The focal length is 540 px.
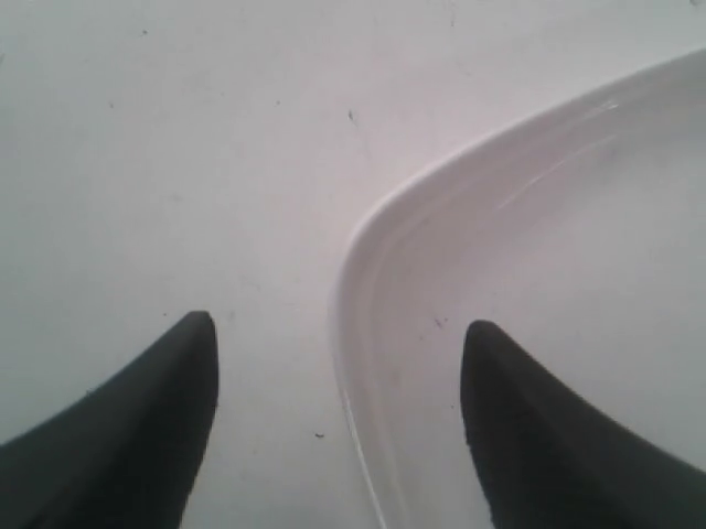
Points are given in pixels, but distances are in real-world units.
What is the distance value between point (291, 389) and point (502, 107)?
0.120 metres

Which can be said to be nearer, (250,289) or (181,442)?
(181,442)

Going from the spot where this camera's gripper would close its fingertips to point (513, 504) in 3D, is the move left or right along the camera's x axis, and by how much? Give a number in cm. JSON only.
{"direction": "right", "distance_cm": 2.1}

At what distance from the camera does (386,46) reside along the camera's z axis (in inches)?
7.16

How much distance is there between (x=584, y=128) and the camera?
19.8 cm

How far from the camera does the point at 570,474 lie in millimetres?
73

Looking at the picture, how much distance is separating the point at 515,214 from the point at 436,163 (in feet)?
0.113

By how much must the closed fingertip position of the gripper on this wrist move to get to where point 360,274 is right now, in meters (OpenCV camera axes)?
(0.003, -0.021, 0.061)

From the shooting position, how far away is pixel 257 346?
0.174m

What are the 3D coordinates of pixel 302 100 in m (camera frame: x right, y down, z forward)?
(-0.016, -0.045, 0.176)

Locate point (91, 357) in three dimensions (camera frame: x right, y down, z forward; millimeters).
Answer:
(-78, 35, 164)

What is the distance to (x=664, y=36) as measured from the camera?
0.669 feet

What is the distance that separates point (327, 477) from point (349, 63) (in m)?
0.136

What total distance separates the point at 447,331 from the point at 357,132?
0.074 meters

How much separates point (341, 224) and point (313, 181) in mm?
17

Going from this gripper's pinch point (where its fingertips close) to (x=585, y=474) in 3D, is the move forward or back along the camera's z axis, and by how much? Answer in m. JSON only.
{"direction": "back", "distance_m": 0.049}

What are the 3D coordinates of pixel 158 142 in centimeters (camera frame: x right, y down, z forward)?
(-5.9, -3.0, 16.7)

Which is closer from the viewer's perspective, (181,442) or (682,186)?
(181,442)

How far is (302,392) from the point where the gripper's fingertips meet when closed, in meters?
0.062

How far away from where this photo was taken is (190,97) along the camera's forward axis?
6.64 inches

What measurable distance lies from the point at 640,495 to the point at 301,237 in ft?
0.415

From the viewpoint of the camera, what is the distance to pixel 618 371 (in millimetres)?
203

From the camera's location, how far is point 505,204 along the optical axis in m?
0.192

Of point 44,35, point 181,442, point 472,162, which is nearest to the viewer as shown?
point 181,442

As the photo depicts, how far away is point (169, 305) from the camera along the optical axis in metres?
0.168

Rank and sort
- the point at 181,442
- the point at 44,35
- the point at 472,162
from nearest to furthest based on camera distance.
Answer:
the point at 181,442
the point at 44,35
the point at 472,162
